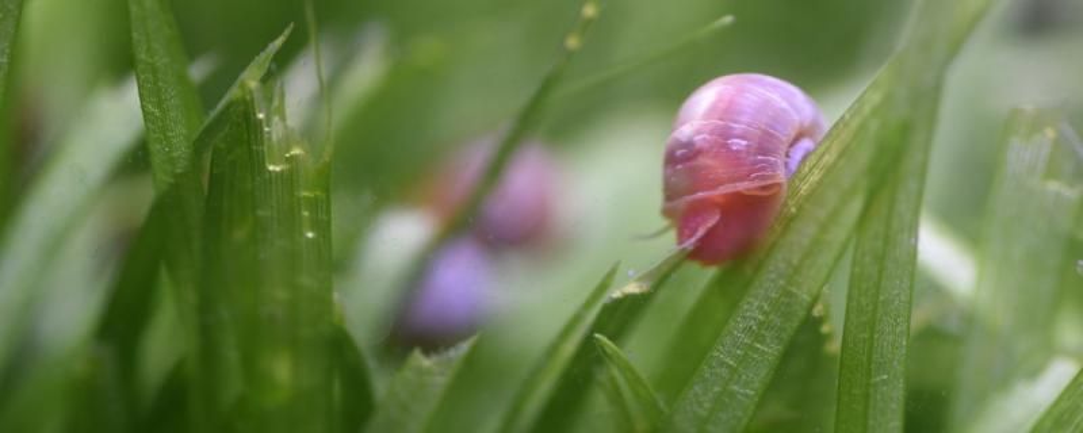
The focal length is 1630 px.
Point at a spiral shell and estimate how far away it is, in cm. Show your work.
Position in the image: (735, 161)
Edges: (689, 256), (776, 79)
Span in pixels = sqrt((776 - 689)^2 + (256 - 79)^2) = 197 px
Actual span ≈ 1.5 cm
Depth = focal length * actual span / span in pixels = 1630 * 1.5 / 197 = 12.4 cm
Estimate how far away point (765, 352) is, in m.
0.117
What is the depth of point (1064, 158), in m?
0.146
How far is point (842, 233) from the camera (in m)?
0.116
